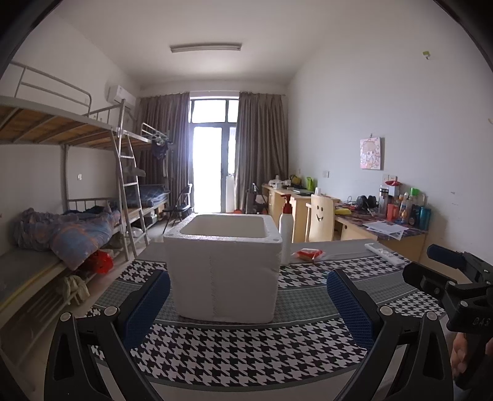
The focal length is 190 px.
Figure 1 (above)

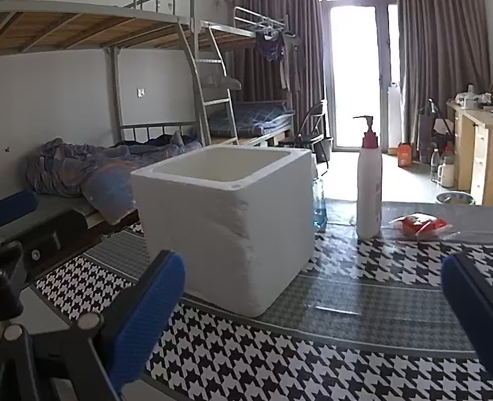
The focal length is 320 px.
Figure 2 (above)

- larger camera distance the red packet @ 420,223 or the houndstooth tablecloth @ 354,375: red packet
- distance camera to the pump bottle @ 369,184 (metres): 0.45
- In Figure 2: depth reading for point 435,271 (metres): 0.37
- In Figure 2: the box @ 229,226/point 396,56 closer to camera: box @ 229,226
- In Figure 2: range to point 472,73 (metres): 2.77
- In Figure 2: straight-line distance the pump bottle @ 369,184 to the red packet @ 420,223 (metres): 0.11
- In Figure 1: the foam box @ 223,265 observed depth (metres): 0.27
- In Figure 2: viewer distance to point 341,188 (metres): 2.80
